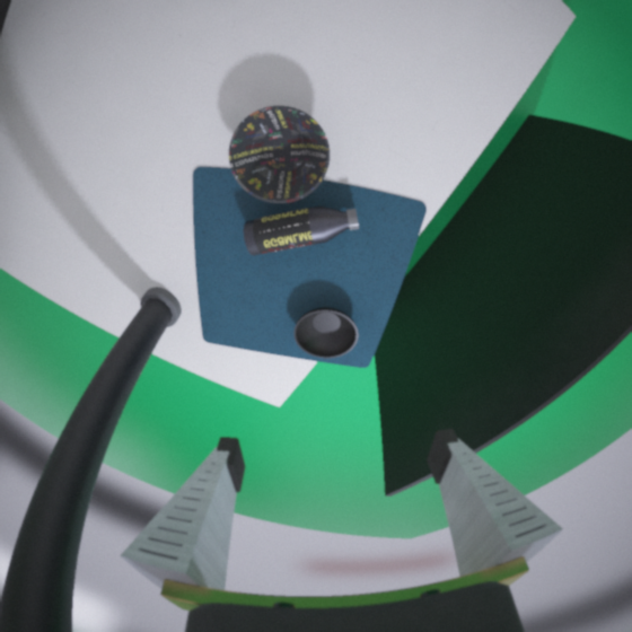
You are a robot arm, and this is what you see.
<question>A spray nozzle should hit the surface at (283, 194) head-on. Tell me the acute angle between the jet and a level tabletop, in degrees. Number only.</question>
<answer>28</answer>
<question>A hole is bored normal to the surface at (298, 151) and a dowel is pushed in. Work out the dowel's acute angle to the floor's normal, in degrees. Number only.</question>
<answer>0</answer>
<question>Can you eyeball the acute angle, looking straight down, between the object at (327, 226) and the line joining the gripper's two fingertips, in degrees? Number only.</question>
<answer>12</answer>
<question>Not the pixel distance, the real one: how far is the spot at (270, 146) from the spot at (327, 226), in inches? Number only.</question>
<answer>6</answer>
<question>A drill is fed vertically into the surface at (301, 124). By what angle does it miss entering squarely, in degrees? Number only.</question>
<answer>61</answer>
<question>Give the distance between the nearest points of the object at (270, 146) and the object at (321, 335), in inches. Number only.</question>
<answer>8</answer>
